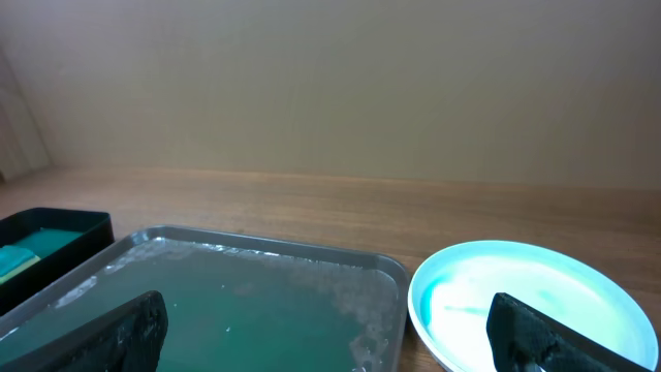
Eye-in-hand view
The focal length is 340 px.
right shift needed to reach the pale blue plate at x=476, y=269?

Yes

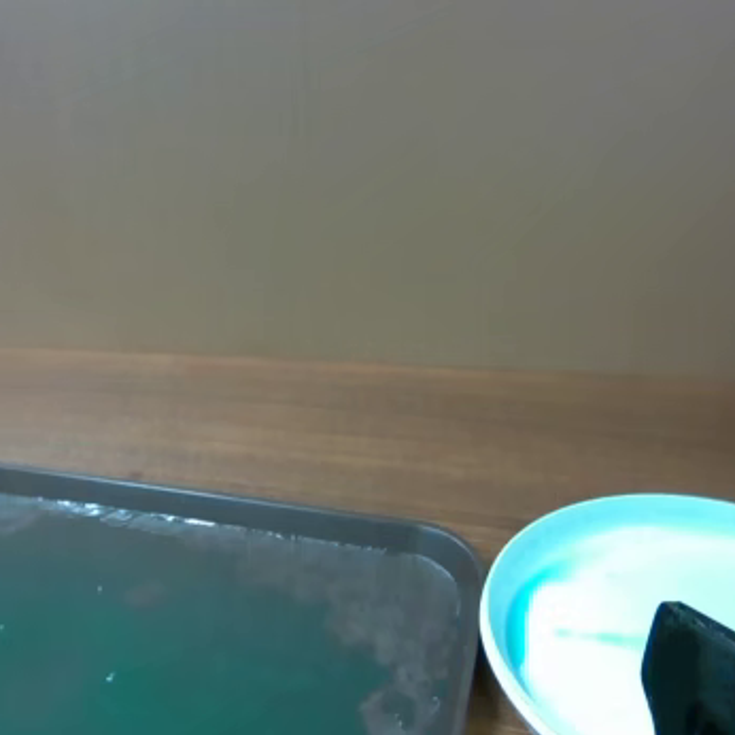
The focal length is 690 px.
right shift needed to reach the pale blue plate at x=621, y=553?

Yes

